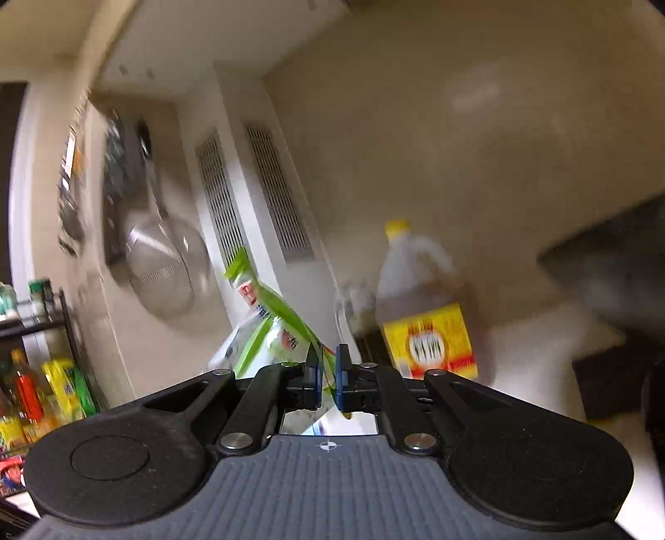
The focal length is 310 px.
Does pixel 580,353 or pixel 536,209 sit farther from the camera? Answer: Pixel 536,209.
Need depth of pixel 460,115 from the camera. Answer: Roughly 0.422 m.
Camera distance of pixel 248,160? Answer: Roughly 0.509 m.
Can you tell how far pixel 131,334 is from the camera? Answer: Roughly 0.396 m.
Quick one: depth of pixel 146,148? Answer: Roughly 0.471 m.
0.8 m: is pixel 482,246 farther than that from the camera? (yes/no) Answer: No.
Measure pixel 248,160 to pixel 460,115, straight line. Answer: Roughly 0.370 m.
